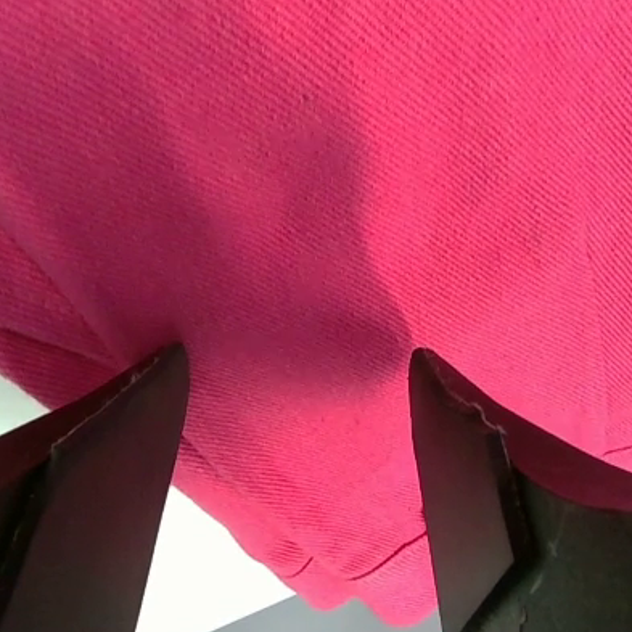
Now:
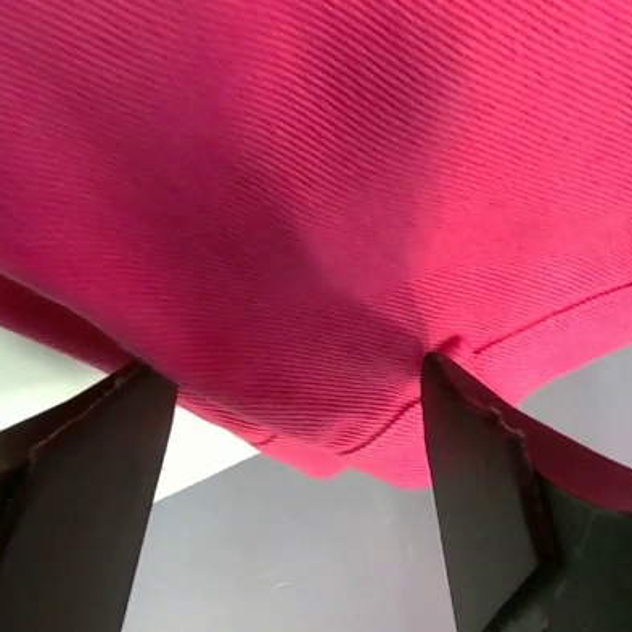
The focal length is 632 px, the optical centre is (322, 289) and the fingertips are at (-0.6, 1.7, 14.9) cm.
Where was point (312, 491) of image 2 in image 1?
[315, 628]
